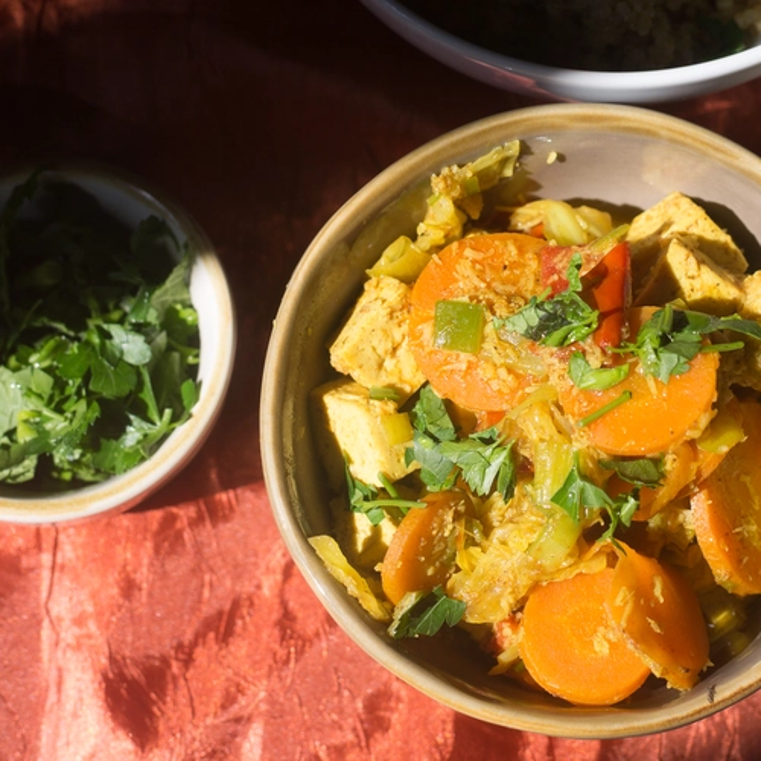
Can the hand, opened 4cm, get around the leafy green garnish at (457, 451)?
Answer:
yes
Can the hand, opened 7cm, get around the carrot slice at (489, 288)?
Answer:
yes
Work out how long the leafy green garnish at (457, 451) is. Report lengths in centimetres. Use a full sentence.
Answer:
The longest visible dimension of the leafy green garnish at (457, 451) is 2.7cm.
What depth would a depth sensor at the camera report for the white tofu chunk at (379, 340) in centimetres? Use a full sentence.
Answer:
The scene depth at the white tofu chunk at (379, 340) is 28.8cm.
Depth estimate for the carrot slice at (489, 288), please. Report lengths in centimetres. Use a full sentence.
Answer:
In this image, the depth of the carrot slice at (489, 288) is roughly 27.9cm.
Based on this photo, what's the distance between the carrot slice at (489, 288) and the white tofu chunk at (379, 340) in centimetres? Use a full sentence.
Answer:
The carrot slice at (489, 288) and the white tofu chunk at (379, 340) are 2.8cm apart.
